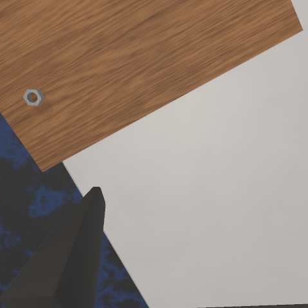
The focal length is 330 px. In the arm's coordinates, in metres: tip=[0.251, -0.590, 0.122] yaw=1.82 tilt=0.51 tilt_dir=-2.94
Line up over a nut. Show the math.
Nut: at (29, 99)
Spot straight below the gripper: (196, 129)
Error right in the image: about -0.137 m
Error up in the image: about 0.031 m
Image right, in the arm's axes = (cos(yaw), sin(yaw)) = (cos(1.82), sin(1.82)) = (-0.247, 0.969)
Image up, in the arm's axes = (-sin(yaw), cos(yaw)) = (-0.969, -0.247)
Move = error right * image right + error up * image up = -0.137 * (-0.247, 0.969) + 0.031 * (-0.969, -0.247) = (0.004, -0.140) m
Goal = tip + move = (0.251, -0.590) + (0.004, -0.140) = (0.255, -0.730) m
Length of the move = sqrt(0.004^2 + (-0.140)^2) = 0.140 m
Lined up before moving (within 0.02 m)? 0.140 >= 0.02, so no
